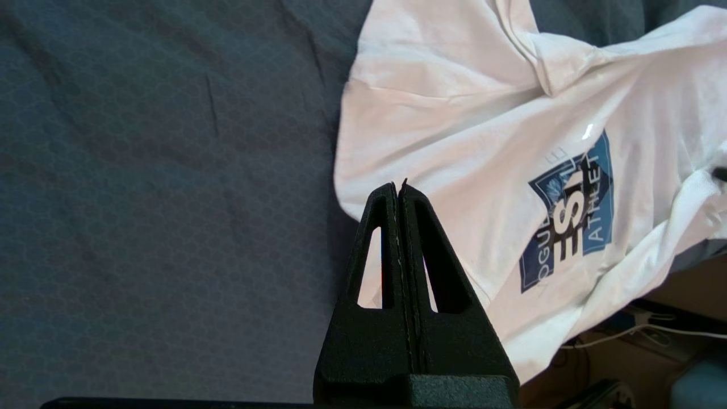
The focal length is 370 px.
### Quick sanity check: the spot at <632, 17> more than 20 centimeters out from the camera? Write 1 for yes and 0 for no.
1

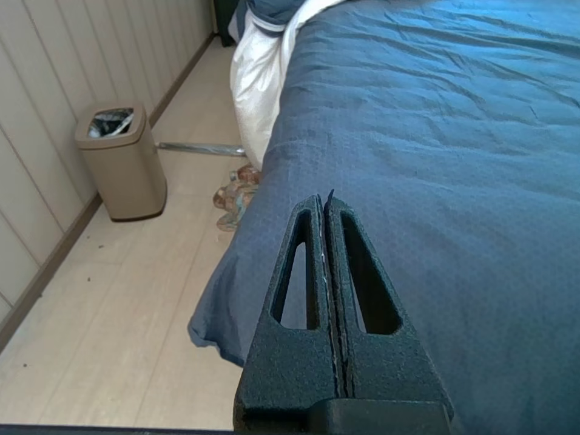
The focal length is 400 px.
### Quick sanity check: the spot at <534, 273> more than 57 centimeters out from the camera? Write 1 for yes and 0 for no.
0

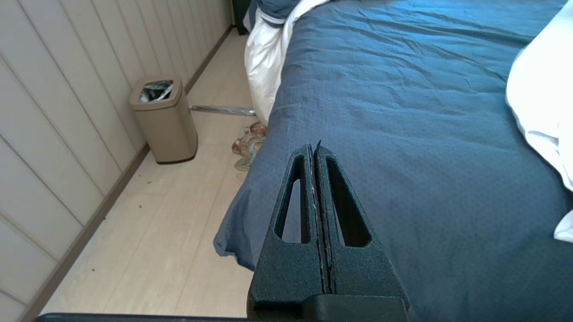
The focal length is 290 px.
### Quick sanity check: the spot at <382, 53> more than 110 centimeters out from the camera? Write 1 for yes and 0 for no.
0

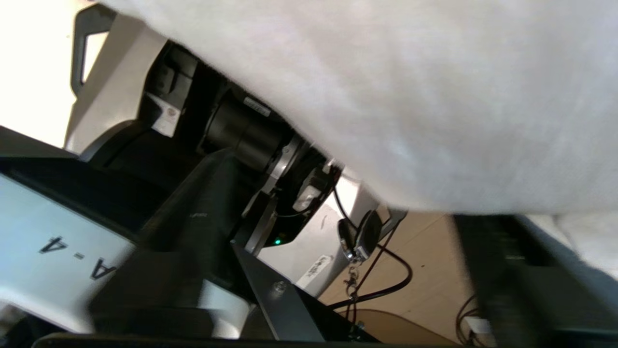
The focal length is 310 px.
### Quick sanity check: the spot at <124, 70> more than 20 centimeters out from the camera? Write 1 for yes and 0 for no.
1

